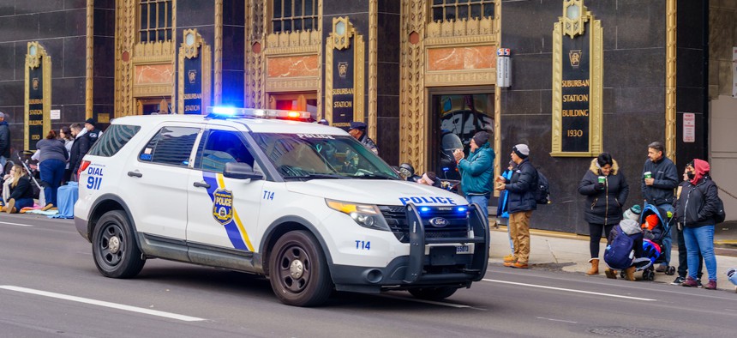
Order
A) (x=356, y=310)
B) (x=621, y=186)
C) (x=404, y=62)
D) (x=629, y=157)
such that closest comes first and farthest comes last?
(x=356, y=310)
(x=621, y=186)
(x=629, y=157)
(x=404, y=62)

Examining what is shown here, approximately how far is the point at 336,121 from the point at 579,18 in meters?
6.33

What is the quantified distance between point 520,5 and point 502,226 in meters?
4.09

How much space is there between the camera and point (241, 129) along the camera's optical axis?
11398 mm

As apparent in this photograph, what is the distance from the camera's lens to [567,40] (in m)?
19.8

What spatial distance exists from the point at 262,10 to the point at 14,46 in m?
8.80

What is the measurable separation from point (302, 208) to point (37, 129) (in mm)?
21791

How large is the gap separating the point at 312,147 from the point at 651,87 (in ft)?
29.9

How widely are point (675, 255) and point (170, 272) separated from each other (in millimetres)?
8148

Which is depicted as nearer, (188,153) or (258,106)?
(188,153)

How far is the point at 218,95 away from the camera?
1029 inches

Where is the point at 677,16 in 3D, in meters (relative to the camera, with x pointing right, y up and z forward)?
(5.05, 2.48, 18.56)

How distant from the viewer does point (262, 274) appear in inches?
436

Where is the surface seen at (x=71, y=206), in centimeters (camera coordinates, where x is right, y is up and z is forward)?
(-587, -74, 2247)

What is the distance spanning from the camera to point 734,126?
21.3m

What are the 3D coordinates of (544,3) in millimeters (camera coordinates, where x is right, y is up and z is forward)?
(3119, 2936, 20125)

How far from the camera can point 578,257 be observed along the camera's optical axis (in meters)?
17.1

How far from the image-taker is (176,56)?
2728 centimetres

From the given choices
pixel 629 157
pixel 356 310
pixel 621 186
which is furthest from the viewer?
pixel 629 157

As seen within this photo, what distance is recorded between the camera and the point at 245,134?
11.3 metres

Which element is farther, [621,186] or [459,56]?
[459,56]

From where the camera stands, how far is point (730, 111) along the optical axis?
835 inches
